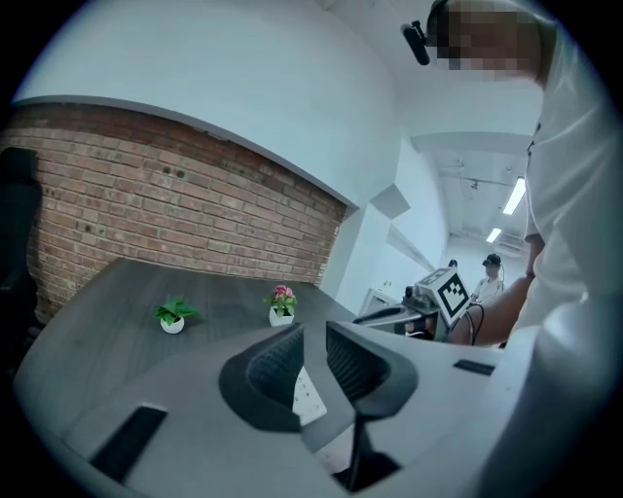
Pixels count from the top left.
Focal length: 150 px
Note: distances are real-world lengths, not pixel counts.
Q1. distance the point at (181,184) and the point at (216,276)
A1. 0.48 metres

Q2. Please tell me the depth of the point at (361,120) as seen from the camera.
A2. 0.82 metres

Q3. Quick one: depth of the point at (181,184)?
A3. 0.51 metres

Q4. Out of the point at (255,130) and the point at (349,250), which is closer in?
A4. the point at (255,130)

Q5. In the actual world, the point at (330,230) is how far from the point at (255,130)?
A5. 0.79 metres

Q6. Does the camera see the point at (216,276) at a greater distance than the point at (312,229)? Yes or no?
A6. no

Q7. I want to know how far the point at (361,120) is from the point at (312,229).
A7. 0.88 metres

Q8. What distance is the point at (330,230) from the camera at?
A8. 1.10 metres

